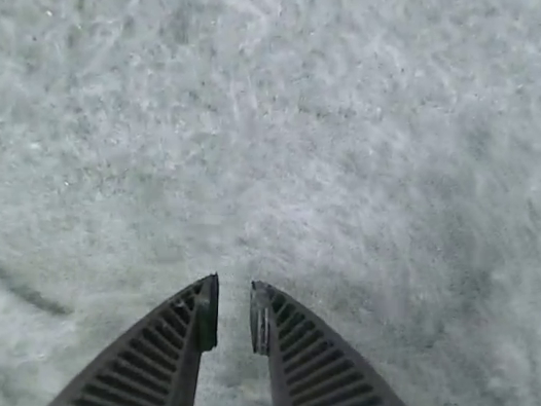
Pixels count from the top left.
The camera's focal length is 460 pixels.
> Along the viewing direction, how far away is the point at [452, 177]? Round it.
7 inches
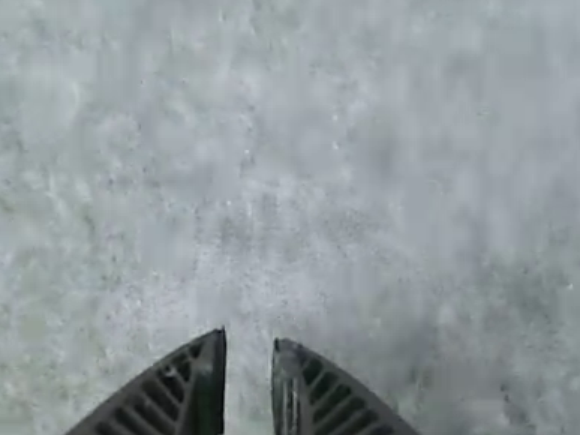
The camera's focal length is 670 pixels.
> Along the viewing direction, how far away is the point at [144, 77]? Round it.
8 inches
